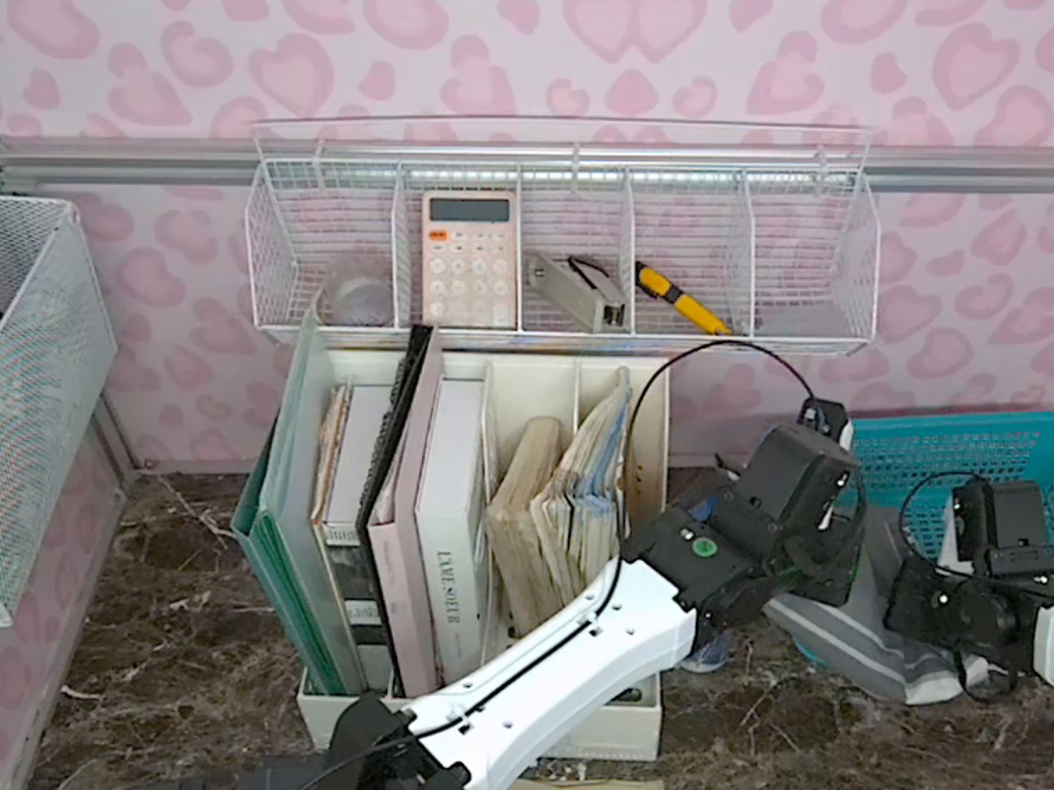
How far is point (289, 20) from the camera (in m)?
0.893
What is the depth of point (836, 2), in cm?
88.5
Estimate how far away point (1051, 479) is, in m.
1.109
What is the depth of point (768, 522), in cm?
66.4
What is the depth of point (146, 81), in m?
0.928
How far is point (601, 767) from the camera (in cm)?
98.0
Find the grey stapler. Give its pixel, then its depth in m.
(575, 281), 1.009 m
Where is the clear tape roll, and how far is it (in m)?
(365, 304), 1.000 m
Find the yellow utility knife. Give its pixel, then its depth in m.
(690, 307), 0.996 m
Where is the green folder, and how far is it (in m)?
(274, 529), 0.772 m
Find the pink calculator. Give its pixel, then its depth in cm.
(471, 275), 96.6 cm
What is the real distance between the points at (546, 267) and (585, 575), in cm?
31.6
